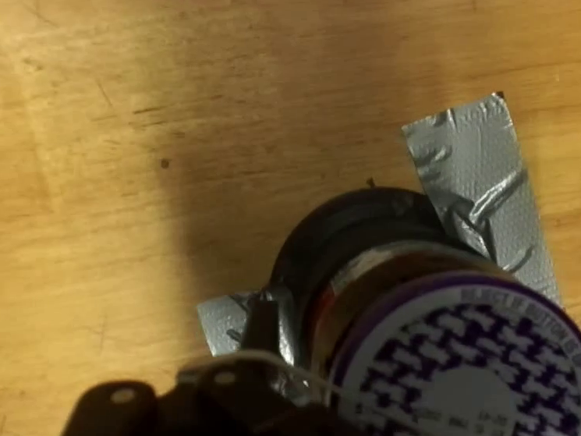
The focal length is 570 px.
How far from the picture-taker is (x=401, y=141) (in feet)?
0.833

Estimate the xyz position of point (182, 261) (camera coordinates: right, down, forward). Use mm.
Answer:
(-48, 20, 261)

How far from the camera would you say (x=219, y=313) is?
0.264 m

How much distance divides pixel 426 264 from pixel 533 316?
29 millimetres

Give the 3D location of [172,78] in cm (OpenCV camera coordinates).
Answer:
(-5.0, -6.0, 25.1)

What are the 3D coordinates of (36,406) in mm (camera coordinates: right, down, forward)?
(-118, 88, 269)

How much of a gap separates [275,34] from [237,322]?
0.129 metres

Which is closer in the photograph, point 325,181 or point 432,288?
point 432,288

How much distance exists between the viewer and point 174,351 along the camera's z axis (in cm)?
26.6

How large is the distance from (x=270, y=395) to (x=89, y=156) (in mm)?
180

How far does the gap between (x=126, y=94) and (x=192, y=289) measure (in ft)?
0.295

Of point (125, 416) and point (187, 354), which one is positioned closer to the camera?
point (125, 416)

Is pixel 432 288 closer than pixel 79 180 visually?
Yes

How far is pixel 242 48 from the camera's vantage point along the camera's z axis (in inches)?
9.80

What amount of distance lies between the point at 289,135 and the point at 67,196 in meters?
0.101

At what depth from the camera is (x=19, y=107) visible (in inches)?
9.97

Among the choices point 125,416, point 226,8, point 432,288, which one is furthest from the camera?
point 226,8

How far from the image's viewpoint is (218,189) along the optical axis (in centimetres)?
25.7

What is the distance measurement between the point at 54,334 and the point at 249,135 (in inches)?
5.01

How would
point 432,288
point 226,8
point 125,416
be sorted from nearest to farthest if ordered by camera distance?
point 125,416, point 432,288, point 226,8

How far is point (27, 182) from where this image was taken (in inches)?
10.13

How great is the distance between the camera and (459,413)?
131mm

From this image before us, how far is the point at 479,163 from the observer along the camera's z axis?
0.254m
